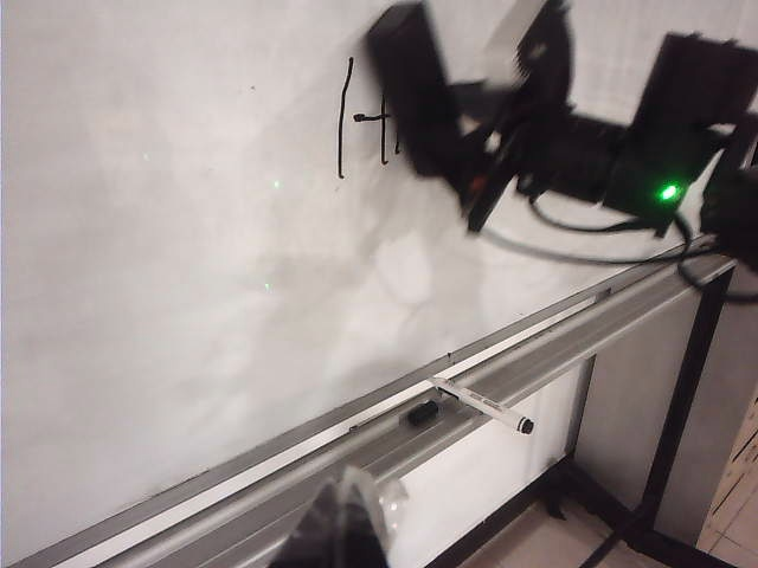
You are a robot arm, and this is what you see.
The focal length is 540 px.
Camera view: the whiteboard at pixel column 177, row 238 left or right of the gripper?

left

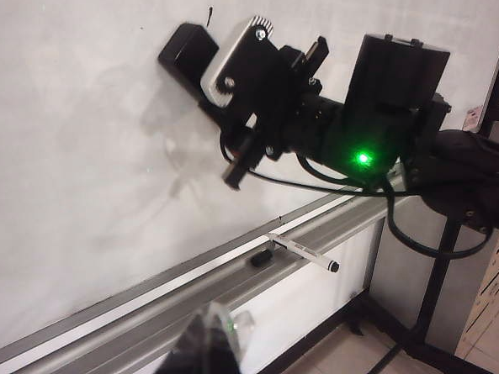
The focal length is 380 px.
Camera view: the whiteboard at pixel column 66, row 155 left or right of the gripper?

left

